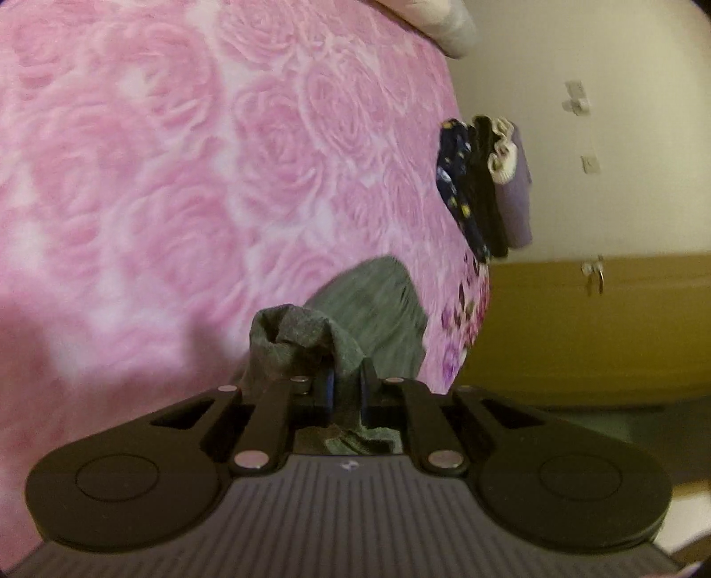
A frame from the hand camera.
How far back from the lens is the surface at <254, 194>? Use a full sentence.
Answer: The depth of the surface at <254, 194> is 26.5 centimeters.
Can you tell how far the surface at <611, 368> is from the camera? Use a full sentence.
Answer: Seen from the camera, the surface at <611, 368> lies at a depth of 136.4 centimeters.
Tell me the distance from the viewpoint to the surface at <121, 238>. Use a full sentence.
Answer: The surface at <121, 238> sits 17.3 centimeters from the camera.
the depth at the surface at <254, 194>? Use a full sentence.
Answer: The surface at <254, 194> is at a depth of 26.4 centimeters.
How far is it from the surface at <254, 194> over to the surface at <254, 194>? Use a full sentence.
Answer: Measured in 3D, the distance from the surface at <254, 194> to the surface at <254, 194> is 0.1 centimeters.
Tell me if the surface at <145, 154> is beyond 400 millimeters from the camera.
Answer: no
